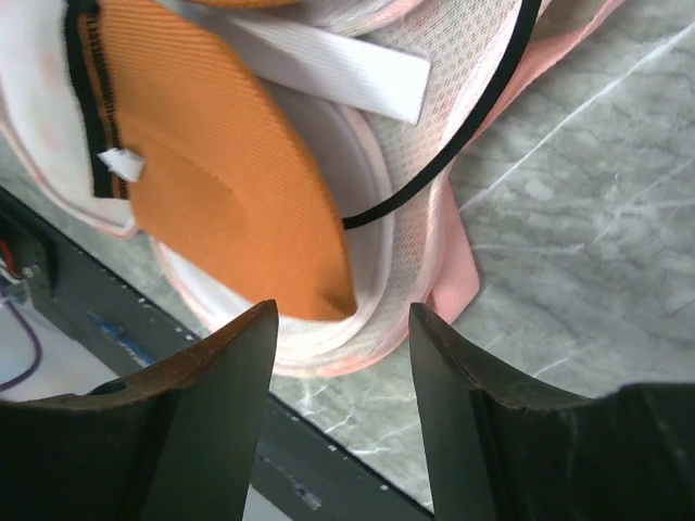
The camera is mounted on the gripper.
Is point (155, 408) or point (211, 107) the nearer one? point (155, 408)
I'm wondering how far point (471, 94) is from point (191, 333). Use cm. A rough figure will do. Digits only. 26
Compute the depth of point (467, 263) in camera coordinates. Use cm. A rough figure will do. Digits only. 18
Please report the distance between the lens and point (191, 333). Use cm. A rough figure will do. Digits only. 31
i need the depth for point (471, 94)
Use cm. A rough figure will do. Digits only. 14
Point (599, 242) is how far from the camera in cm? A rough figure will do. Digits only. 15
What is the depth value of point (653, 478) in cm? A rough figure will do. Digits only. 3
